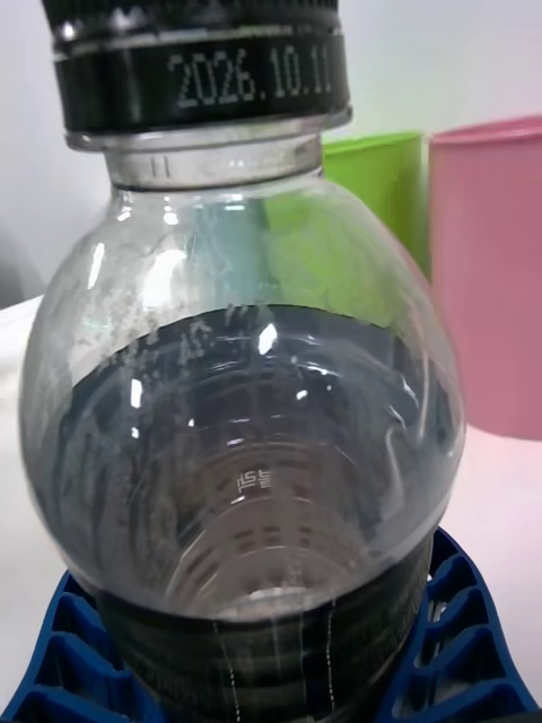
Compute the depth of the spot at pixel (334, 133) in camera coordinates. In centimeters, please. approx. 54.9 cm
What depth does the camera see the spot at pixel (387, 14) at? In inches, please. approx. 17.7 in
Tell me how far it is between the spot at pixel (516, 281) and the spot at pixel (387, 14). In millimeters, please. approx. 344 mm
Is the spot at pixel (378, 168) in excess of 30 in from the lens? nope
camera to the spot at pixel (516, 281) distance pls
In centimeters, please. approx. 29.4 cm
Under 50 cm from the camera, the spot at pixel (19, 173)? nope
